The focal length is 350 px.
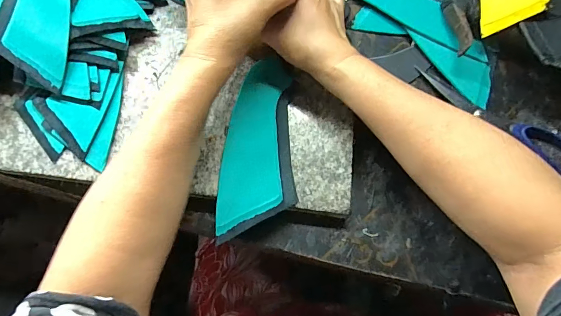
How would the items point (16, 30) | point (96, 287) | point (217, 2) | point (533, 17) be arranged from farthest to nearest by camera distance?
point (533, 17), point (16, 30), point (217, 2), point (96, 287)

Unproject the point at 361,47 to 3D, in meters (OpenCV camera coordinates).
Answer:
(0.093, -0.130, 0.420)

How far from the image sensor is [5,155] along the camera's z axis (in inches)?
12.76

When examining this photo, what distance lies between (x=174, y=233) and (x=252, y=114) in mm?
137

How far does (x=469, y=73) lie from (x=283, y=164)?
0.797 ft

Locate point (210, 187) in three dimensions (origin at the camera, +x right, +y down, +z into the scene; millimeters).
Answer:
(-67, 28, 331)

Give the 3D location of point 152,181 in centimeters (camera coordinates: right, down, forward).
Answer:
(-9.8, 1.8, 26.1)

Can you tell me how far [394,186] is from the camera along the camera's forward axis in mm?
365

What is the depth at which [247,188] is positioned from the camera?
32.7 centimetres

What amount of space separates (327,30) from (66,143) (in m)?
0.27

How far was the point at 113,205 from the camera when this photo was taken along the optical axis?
0.809ft

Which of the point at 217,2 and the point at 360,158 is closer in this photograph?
the point at 217,2

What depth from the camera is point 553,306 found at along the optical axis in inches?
8.83

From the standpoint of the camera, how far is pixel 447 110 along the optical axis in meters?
0.29

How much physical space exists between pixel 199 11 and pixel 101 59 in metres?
0.13

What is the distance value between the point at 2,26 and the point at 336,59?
0.32 metres

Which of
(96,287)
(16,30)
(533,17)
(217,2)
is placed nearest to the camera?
(96,287)

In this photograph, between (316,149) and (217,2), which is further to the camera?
(316,149)

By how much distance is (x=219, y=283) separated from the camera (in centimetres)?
50.4

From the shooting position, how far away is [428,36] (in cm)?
41.9

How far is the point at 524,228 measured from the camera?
249 millimetres

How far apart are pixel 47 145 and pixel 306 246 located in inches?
10.62

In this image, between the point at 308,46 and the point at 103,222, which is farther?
the point at 308,46
